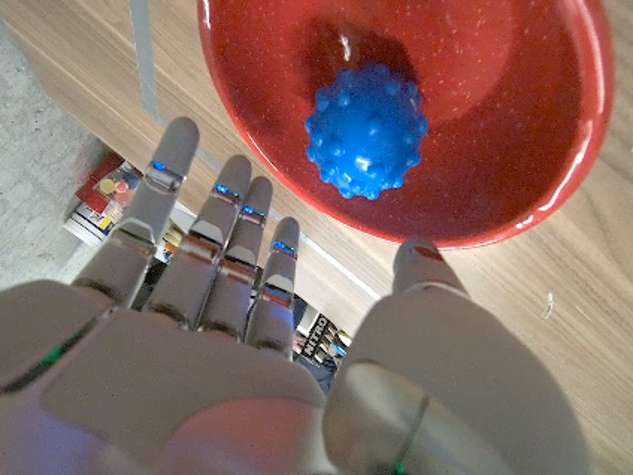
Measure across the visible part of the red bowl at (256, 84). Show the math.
True size ≈ 15.9 cm
Edge pixels: (229, 113), (609, 113)
Size in the image = 609 - 229 = 380 px
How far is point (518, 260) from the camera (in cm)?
23.4
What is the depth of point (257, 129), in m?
0.20
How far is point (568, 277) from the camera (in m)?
0.22
